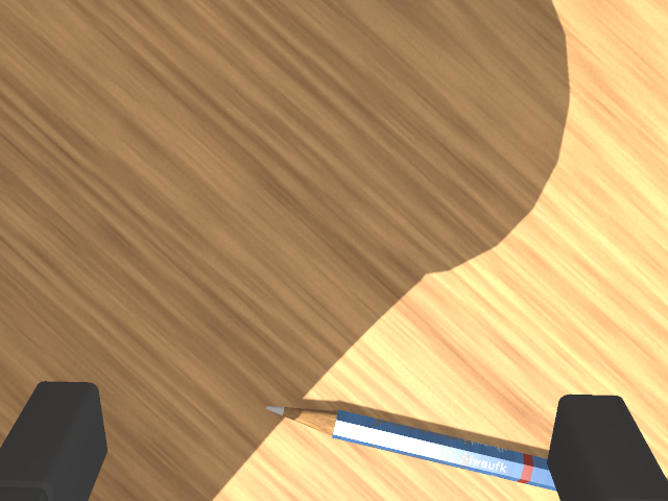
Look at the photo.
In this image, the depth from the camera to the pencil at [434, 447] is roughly 19.7 centimeters.
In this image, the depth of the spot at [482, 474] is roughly 20.5 centimeters.
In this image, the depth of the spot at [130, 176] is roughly 20.3 centimeters.
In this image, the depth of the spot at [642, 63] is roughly 20.0 centimeters.
